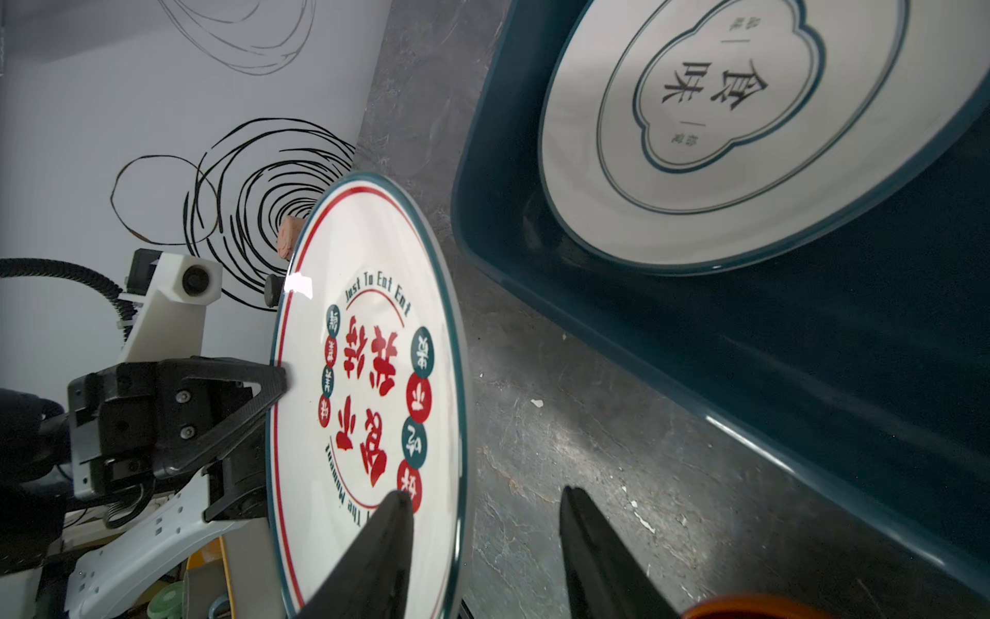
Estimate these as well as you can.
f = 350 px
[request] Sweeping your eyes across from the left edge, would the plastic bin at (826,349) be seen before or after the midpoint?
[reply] after
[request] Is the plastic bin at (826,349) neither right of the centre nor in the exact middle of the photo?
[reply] no
